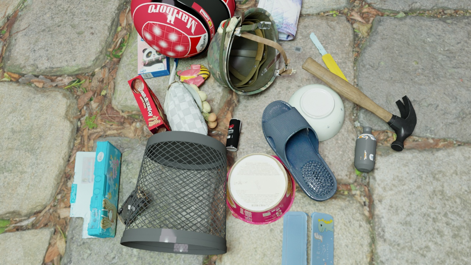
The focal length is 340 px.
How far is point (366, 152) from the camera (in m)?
0.790
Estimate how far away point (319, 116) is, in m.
0.818
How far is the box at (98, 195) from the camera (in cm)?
83.7
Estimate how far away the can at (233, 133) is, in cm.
87.7
